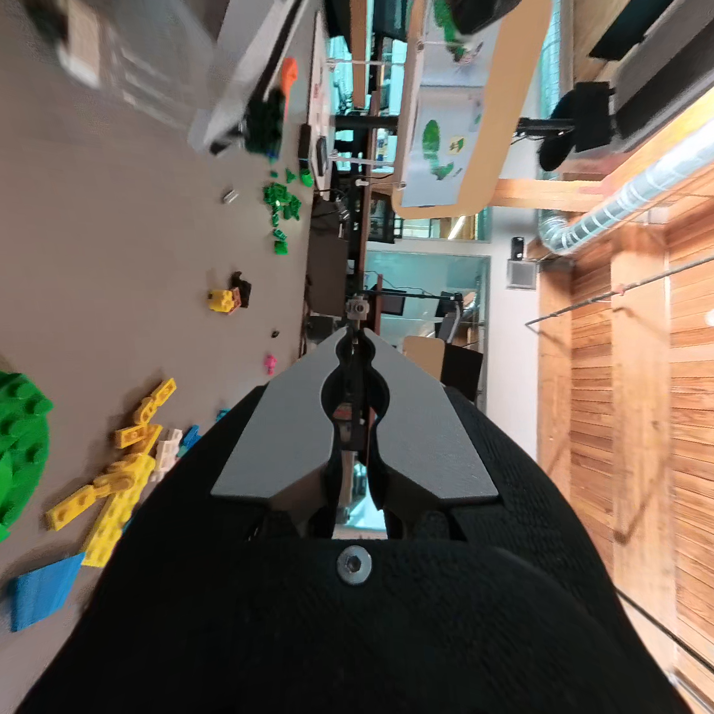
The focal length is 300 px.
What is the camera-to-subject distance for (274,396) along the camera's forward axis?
0.302 ft

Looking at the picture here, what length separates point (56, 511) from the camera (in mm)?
111

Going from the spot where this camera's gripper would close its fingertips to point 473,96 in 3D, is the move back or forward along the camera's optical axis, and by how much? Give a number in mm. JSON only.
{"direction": "forward", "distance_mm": 363}

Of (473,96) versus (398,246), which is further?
(398,246)

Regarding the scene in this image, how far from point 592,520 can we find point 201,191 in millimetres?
4554

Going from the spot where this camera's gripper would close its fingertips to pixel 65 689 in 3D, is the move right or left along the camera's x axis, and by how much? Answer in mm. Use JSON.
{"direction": "left", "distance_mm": 39}

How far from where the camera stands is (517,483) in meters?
0.07

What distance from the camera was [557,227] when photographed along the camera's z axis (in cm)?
304.2

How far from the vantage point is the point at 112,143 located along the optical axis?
12.9cm

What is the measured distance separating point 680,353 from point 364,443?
2840mm

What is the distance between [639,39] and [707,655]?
381.0cm

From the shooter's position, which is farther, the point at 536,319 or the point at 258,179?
the point at 536,319

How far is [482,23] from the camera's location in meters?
0.15

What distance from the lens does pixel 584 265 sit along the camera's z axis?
146.27 inches

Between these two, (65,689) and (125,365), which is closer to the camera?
(65,689)

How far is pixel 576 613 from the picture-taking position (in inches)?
1.80

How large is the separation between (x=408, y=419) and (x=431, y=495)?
0.90 inches

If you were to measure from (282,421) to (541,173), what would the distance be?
15.734 ft

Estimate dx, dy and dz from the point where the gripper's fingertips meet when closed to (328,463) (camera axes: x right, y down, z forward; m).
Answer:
(-0.007, 0.039, -0.082)

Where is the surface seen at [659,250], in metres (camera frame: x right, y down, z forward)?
(2.727, -0.957, 2.700)

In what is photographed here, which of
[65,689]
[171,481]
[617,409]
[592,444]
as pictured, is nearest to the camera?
[65,689]

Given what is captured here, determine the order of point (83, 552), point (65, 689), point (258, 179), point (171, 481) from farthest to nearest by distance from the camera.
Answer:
1. point (258, 179)
2. point (83, 552)
3. point (171, 481)
4. point (65, 689)

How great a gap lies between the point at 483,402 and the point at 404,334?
54.23 inches

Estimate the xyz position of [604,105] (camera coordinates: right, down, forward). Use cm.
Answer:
(57.4, -58.3, 69.5)

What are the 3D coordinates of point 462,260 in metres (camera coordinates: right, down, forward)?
(1.468, -1.354, 4.186)

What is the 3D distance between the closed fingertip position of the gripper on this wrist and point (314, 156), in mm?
491

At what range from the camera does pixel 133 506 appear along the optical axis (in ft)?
0.49
